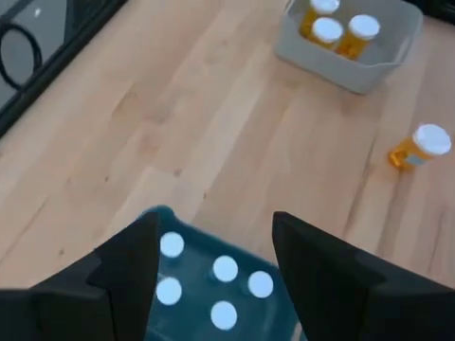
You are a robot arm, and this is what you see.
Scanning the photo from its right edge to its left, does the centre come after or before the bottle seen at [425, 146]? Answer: after
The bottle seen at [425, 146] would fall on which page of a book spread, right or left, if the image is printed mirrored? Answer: left
